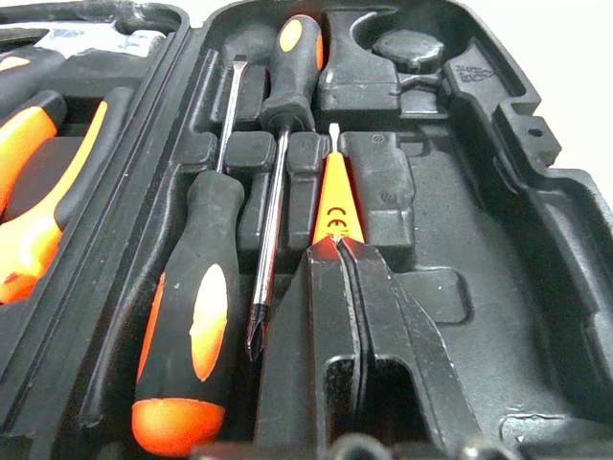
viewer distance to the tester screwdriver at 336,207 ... 0.110 m
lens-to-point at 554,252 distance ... 0.101 m
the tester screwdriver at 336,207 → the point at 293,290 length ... 0.043 m
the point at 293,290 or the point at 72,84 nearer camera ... The point at 293,290
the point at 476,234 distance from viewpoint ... 0.119 m
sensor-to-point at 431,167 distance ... 0.138 m
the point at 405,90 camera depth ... 0.162 m
